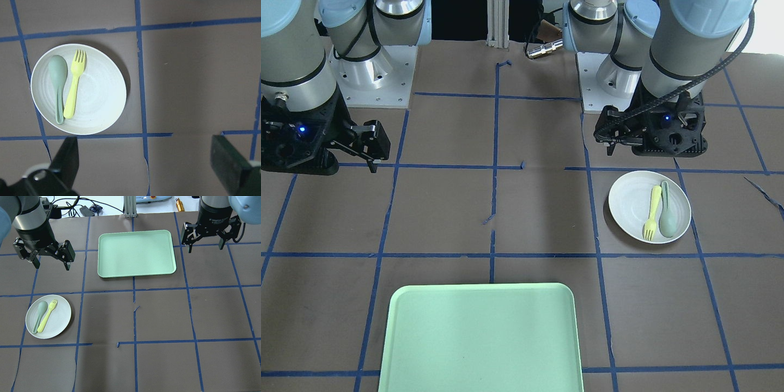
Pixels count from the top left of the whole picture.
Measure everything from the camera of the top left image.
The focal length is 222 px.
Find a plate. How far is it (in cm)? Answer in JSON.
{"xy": [98, 89], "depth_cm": 47.2}
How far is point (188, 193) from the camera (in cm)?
54.4
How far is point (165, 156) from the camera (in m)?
0.51
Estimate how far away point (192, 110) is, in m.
0.47
